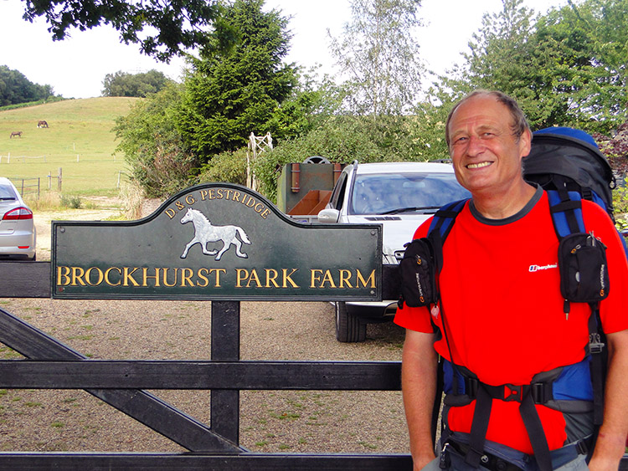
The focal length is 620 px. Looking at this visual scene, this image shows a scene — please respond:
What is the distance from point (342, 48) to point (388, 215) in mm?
22317

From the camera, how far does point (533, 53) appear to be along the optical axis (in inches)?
1082

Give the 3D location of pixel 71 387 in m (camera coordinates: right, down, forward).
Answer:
(-0.96, 0.61, 2.48)

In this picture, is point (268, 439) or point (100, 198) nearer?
point (268, 439)

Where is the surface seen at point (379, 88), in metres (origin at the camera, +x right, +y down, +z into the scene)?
(2.83, -6.36, 26.92)

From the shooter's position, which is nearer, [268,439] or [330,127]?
[268,439]

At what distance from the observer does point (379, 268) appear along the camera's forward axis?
253 centimetres

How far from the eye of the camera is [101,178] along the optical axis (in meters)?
51.4

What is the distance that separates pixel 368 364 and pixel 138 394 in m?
0.93

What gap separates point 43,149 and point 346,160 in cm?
6134

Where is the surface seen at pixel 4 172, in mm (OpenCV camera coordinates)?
(-25649, -5206, 51750)

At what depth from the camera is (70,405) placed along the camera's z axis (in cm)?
501

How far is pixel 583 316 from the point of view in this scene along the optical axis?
1779 mm

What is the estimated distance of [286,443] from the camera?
4227mm

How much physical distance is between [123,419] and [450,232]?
3.55 m

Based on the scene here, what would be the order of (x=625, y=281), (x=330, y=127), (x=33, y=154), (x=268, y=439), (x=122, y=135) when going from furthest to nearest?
(x=33, y=154) → (x=122, y=135) → (x=330, y=127) → (x=268, y=439) → (x=625, y=281)

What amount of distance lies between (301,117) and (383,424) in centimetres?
2509

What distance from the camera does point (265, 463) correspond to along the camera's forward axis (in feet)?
8.10

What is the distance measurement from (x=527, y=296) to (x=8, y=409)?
4456 millimetres

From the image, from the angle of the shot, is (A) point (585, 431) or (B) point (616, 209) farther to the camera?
(B) point (616, 209)

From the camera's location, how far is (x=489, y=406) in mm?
1804

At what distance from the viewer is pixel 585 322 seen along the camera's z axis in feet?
5.85

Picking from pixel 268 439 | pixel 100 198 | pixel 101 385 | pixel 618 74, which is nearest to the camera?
pixel 101 385
